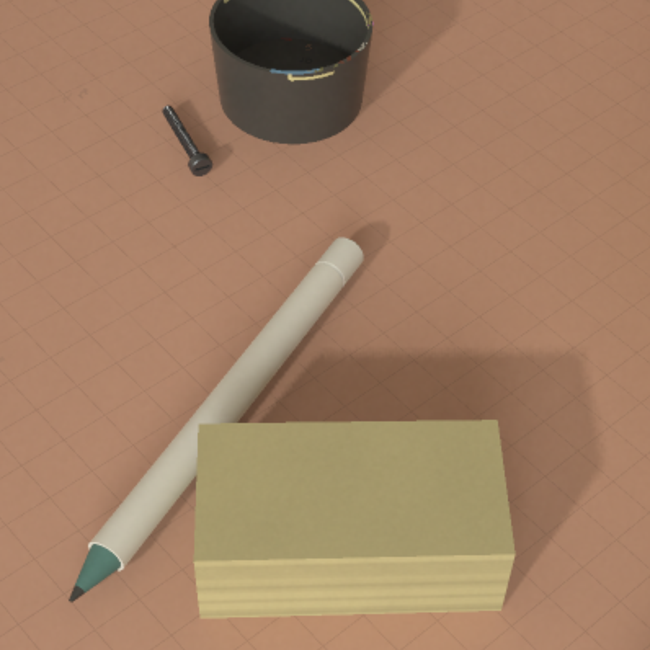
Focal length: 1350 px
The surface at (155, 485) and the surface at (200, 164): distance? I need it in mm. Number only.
96
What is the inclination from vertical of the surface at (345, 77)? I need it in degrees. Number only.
4
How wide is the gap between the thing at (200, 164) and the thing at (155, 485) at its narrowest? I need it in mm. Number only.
40
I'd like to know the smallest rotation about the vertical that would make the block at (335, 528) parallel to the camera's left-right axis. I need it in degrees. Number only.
2
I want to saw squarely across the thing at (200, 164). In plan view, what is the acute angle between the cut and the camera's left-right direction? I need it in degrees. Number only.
27
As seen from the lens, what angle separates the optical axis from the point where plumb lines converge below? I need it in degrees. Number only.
41
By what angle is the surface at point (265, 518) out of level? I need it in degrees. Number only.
0
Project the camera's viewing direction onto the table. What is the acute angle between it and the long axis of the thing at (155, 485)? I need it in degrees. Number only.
29
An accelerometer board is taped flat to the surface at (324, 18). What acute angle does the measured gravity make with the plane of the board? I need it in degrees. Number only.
4
